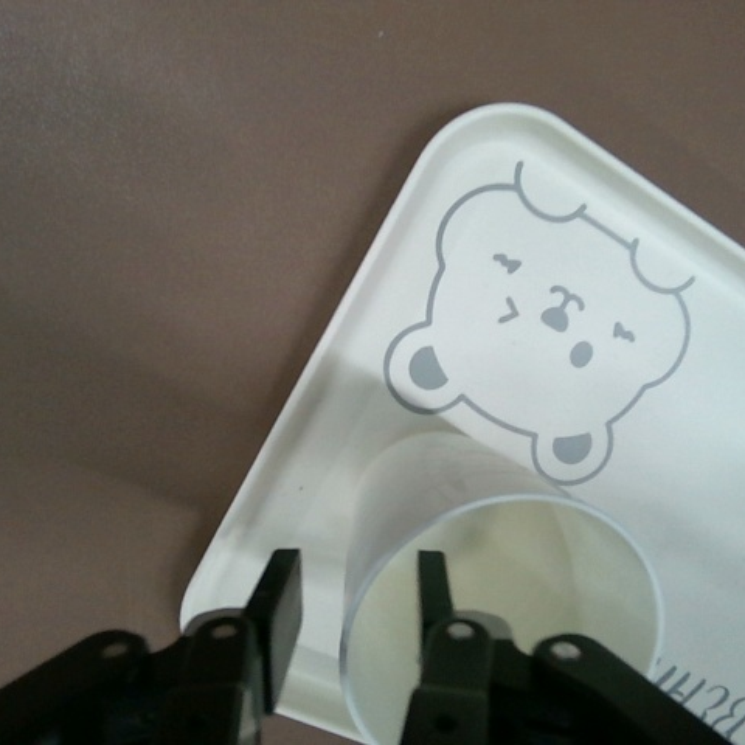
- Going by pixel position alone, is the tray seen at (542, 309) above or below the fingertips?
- Above.
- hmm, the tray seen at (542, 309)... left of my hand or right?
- Right.
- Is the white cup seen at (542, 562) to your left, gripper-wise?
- No.
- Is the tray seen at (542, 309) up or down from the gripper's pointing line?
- Up.
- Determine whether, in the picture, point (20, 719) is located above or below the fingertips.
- Below.
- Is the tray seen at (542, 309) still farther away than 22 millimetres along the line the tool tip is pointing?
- Yes.
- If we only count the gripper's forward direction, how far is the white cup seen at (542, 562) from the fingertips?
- 2.9 centimetres.
